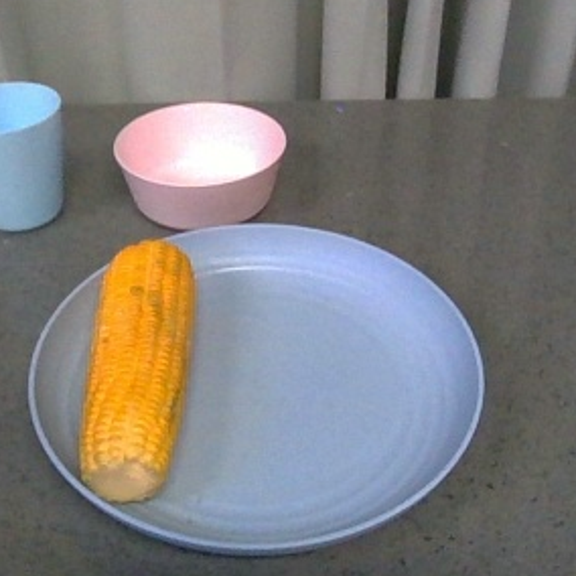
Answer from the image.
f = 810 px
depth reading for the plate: 420 mm.
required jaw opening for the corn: 46 mm.
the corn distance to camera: 372 mm.
